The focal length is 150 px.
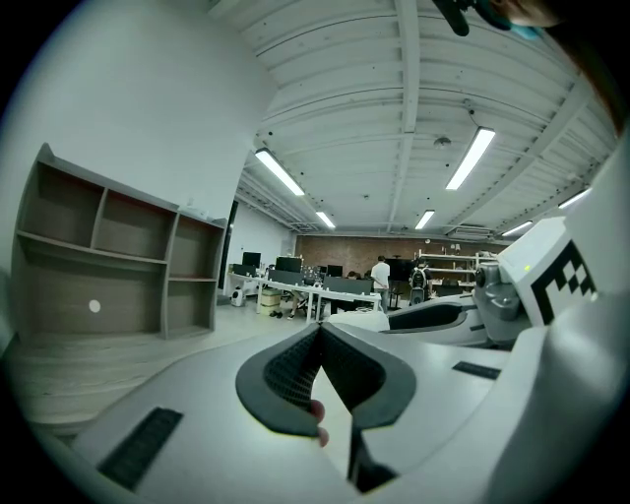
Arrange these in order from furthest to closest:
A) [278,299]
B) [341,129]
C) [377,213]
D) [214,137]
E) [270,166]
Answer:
[377,213] → [278,299] → [270,166] → [341,129] → [214,137]

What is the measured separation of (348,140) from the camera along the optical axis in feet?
5.14

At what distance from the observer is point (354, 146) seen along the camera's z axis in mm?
1882

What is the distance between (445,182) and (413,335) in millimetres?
3424

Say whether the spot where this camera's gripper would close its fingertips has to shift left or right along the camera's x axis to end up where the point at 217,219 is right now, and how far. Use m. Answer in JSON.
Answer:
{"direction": "left", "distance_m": 0.594}

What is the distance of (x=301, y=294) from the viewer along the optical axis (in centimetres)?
321.2

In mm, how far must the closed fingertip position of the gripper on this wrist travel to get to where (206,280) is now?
759

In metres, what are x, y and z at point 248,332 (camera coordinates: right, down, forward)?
(-1.054, 1.290, 2.060)

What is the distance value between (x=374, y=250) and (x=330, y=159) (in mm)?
3324

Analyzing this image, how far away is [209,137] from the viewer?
0.63 m

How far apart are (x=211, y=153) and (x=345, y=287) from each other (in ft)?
7.95

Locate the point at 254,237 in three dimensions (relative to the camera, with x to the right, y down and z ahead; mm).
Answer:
(-1856, -389, 4330)

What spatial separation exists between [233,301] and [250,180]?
276.9cm

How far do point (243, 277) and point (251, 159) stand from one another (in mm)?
2500

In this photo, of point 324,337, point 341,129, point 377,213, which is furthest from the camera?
point 377,213

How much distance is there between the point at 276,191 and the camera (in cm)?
337.5

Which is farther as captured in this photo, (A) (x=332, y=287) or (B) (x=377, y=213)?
(B) (x=377, y=213)

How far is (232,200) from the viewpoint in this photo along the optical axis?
0.88 meters

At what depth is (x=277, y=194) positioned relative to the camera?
3443 millimetres

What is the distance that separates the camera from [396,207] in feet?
10.35

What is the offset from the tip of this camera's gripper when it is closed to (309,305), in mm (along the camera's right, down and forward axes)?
(-116, 947, 2489)

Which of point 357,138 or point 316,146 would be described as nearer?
point 357,138

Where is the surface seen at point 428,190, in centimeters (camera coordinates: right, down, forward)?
(235.9, -125.6, 255.1)

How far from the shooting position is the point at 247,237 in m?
4.09

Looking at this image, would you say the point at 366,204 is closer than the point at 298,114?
No

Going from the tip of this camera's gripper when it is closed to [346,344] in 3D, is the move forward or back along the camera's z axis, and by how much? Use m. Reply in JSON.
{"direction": "back", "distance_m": 0.034}

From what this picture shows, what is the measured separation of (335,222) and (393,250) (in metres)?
2.12
